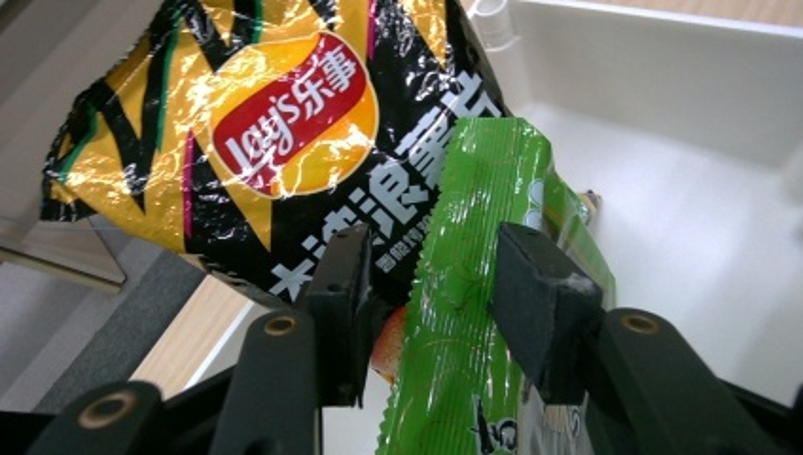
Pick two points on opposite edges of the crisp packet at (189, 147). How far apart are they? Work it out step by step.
Physical size ≈ 12.9 cm
Opposite edges: (53, 145), (441, 151)
Size in the image = √((441 − 53)² + (151 − 145)²) = 388 px
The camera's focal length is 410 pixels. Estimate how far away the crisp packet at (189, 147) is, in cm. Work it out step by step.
Distance from the camera = focal length × physical size / size in the image = 410 × 12.9 / 388 = 13.6 cm
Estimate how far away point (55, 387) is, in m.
1.296
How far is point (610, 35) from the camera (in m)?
0.203
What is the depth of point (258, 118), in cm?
13.5
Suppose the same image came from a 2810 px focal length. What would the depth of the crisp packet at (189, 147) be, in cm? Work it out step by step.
Distance from the camera = focal length × physical size / size in the image = 2810 × 12.9 / 388 = 93.4 cm
